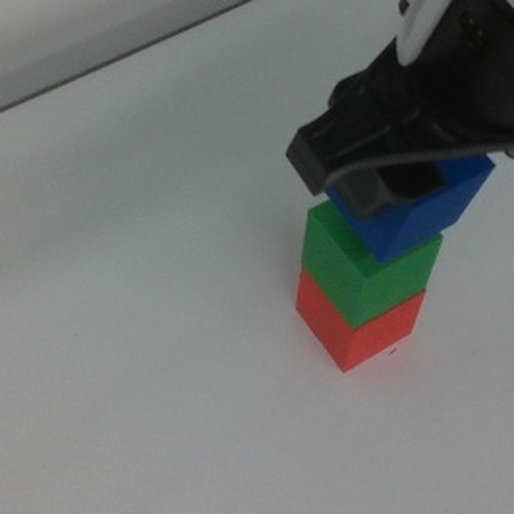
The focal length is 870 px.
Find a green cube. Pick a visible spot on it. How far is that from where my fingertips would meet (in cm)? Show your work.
Where the fingertips would meet: at (303, 421), depth ≈ 11.9 cm
Green cube: at (366, 286), depth ≈ 42.4 cm
Forward = object depth - fingertip depth = 42.4 - 11.9 = 30.5 cm
Right of the fingertips ≈ 4.1 cm
Down from the fingertips ≈ 1.4 cm
Straight-line distance = √(forward² + right² + down²) = √(30.5² + 4.1² + 1.4²) = 30.8 cm
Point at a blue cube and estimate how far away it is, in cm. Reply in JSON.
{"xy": [397, 230], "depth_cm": 38.7}
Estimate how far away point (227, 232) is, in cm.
55.8
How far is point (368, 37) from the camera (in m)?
0.682
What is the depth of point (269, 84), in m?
0.643
